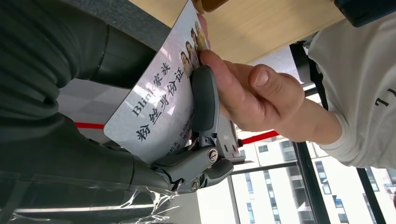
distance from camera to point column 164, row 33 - 158.5 centimeters
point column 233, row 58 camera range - 59.1 centimeters
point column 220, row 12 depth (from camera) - 40.7 centimeters
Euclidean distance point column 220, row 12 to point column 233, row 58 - 19.8 centimeters
